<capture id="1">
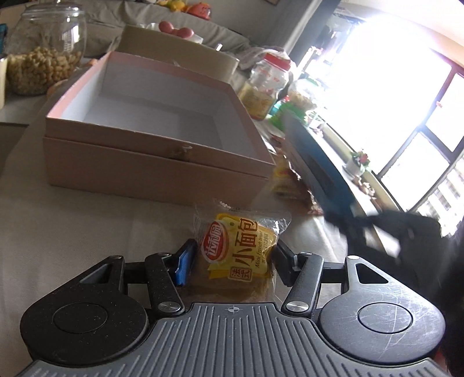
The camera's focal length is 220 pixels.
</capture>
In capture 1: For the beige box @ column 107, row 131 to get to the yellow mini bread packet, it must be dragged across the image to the right.
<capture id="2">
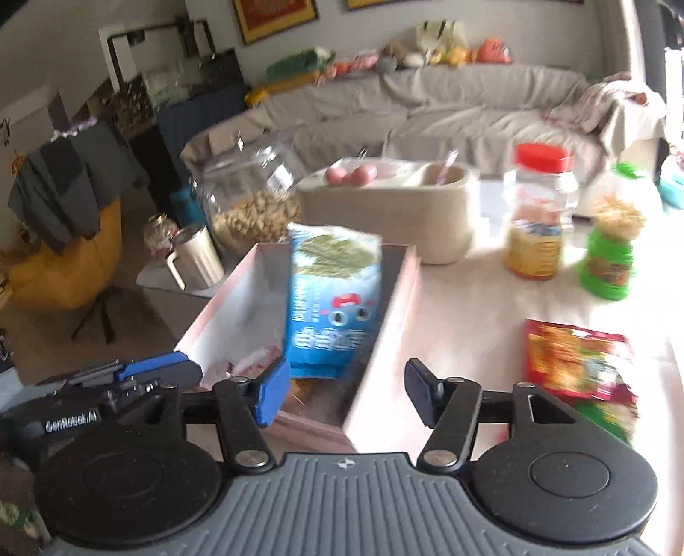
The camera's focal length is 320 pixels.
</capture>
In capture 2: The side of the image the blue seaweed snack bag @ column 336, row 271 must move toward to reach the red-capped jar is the right.
